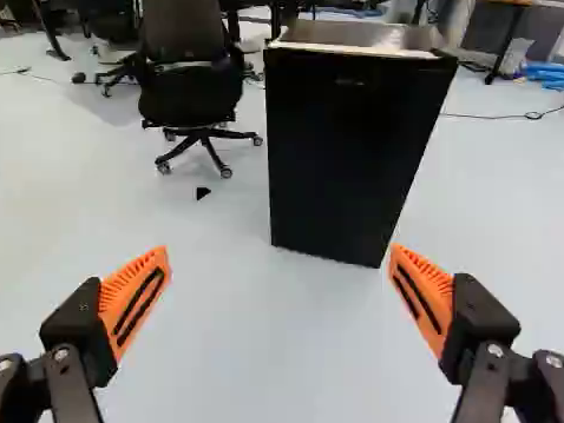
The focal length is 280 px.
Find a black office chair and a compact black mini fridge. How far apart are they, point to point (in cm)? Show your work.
Black office chair: at (184, 91), depth ~ 132.4 cm
Compact black mini fridge: at (346, 163), depth ~ 84.8 cm
Gap in the image plane ~ 75.7 cm
Depth gap = 132.4 - 84.8 = 47.6 cm
Distance = sqrt(gap in the image plane**2 + depth gap**2) = sqrt(75.7**2 + 47.6**2) = 89.4 cm
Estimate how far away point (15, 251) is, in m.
1.194
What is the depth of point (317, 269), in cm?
112.2
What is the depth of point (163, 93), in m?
1.293
